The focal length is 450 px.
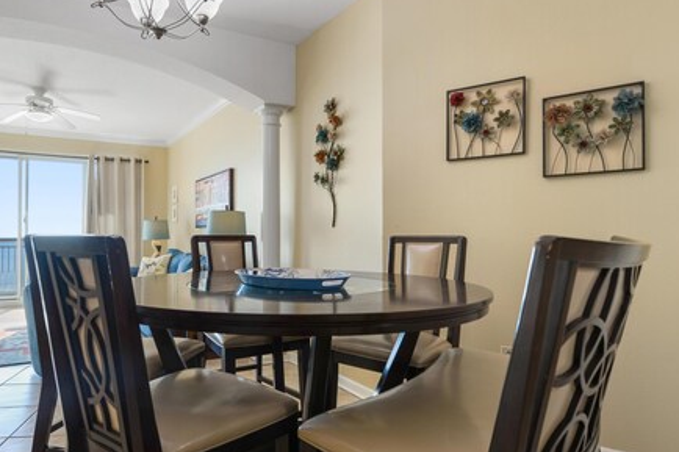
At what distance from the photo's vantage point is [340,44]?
306 centimetres

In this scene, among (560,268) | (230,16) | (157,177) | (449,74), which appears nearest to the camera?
(560,268)

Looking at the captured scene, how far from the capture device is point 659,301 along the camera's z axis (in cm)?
206

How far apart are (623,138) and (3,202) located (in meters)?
6.86

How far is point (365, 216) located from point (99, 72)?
9.53 ft

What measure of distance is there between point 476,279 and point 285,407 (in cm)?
149

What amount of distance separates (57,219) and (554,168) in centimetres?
634

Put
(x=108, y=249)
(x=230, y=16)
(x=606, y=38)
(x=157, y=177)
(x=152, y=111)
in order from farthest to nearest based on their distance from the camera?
(x=157, y=177), (x=152, y=111), (x=230, y=16), (x=606, y=38), (x=108, y=249)

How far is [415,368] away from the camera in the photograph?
184 centimetres

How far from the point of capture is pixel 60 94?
4.44 meters

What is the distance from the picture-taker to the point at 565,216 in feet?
7.24

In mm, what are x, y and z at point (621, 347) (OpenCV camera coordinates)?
(1216, 529, 2149)

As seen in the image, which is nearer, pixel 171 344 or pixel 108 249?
pixel 108 249

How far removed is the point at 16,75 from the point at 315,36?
285 centimetres

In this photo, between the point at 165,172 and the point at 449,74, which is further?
the point at 165,172

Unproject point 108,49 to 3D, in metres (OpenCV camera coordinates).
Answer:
(-1.55, -1.19, 2.84)

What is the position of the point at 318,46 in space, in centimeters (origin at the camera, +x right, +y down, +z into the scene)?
(-17, -132, 327)

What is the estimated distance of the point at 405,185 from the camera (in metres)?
2.63

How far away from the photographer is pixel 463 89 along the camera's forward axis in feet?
8.07

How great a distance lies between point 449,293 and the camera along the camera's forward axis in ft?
4.81

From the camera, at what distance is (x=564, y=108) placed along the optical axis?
2.17 metres

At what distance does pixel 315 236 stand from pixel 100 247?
7.89ft

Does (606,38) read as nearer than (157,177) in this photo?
Yes
